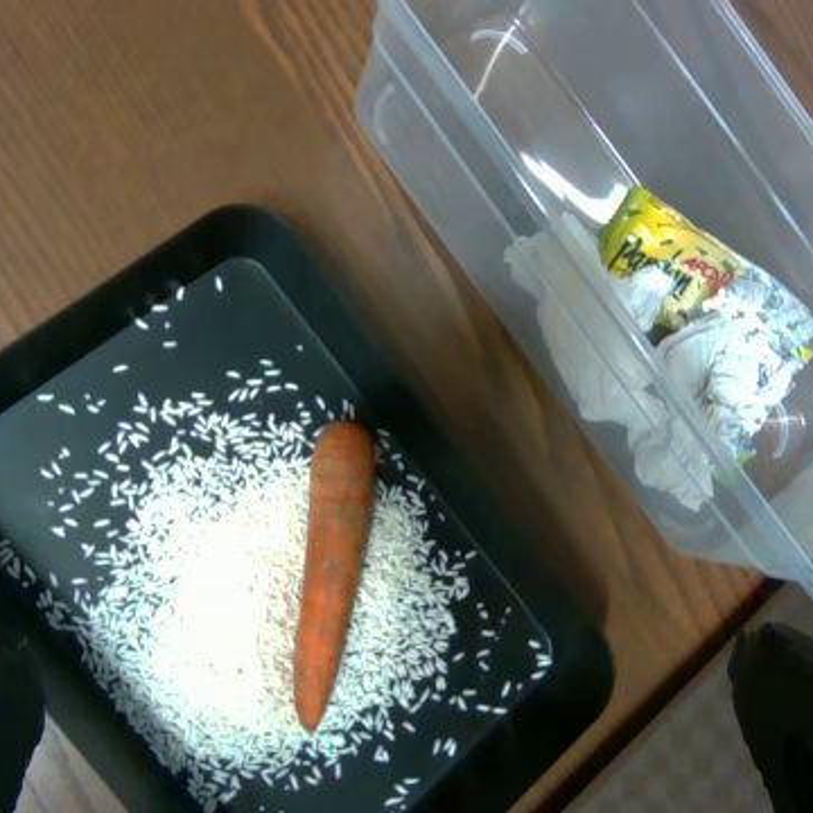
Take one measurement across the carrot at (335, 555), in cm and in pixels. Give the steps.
Actual size ≈ 12.5 cm
Opposite edges: (322, 715), (347, 423)
Size in pixels = √((347 - 322)² + (715 - 423)²) = 293 px
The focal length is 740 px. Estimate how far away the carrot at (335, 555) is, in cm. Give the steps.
Distance from the camera = focal length × actual size / size in pixels = 740 × 12.5 / 293 = 31.6 cm
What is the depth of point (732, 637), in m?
0.378
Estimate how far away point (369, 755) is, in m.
0.327
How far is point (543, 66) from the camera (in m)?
0.387
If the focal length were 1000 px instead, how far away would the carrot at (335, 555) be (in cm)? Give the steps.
Distance from the camera = focal length × actual size / size in pixels = 1000 × 12.5 / 293 = 42.7 cm
